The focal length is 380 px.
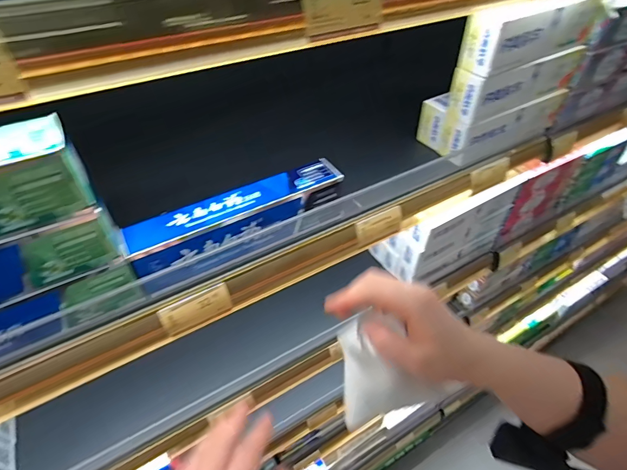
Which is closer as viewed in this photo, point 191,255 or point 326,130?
point 191,255

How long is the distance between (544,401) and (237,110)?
0.602 metres

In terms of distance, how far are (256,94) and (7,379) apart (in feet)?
1.644

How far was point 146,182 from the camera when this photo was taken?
2.388 feet

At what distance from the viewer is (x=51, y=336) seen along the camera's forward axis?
1.113 feet

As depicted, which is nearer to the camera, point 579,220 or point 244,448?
point 244,448

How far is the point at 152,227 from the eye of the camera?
358mm

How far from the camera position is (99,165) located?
698 millimetres

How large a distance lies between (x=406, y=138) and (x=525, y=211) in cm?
37.8

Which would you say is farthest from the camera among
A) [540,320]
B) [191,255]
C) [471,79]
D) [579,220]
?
[540,320]

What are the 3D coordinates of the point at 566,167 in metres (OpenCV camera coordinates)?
(0.523, -0.141, 0.769)

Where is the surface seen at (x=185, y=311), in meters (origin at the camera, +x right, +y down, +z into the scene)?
(-0.125, 0.075, 0.384)

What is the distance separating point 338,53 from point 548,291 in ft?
4.152

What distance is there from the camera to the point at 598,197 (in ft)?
3.032

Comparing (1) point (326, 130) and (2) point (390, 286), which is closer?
(2) point (390, 286)

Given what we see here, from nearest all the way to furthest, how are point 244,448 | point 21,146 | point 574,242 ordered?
point 21,146, point 244,448, point 574,242

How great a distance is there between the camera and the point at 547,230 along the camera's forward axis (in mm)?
870

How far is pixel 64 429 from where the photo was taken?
0.584 metres

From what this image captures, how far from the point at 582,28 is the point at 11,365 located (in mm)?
713

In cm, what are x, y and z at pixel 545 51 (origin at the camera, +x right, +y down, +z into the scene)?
(28.1, -22.3, 45.2)

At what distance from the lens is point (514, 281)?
100.0cm

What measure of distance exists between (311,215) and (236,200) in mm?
80

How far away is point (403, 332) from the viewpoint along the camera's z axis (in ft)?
1.060
